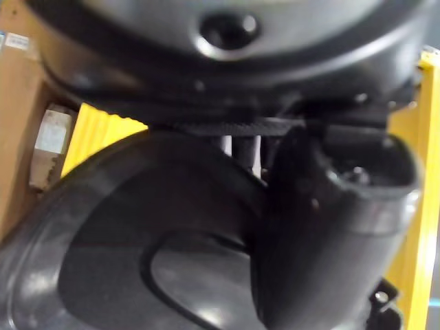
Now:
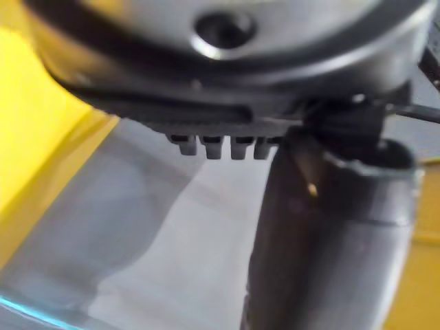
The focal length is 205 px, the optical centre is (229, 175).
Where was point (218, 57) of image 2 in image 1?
moved
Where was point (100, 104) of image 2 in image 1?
on the gripper
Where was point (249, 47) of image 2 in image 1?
moved
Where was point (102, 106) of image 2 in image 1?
on the gripper
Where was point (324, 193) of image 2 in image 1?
on the gripper
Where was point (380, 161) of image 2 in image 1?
on the gripper
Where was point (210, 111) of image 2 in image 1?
on the gripper
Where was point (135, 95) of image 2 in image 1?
on the gripper
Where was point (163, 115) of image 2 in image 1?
on the gripper
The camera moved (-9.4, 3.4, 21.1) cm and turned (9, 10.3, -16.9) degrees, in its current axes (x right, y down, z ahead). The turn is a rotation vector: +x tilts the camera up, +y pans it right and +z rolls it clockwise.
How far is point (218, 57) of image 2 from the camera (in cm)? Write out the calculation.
In image 1: it moved, so can't triangulate
Depth by eye ≈ 4.8 cm
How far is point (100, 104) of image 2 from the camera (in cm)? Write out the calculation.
In image 1: it moves with the camera, so can't triangulate
Depth by eye ≈ 5.6 cm
